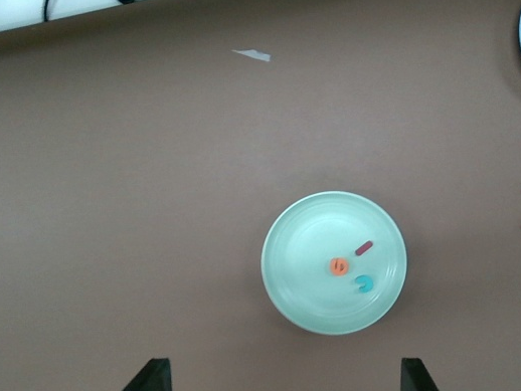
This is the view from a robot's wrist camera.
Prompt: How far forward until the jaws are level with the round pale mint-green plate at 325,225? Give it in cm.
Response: about 38.6 centimetres

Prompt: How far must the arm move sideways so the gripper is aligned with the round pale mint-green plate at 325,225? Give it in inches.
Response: right 1.1 inches

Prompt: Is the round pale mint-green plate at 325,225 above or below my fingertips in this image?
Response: above

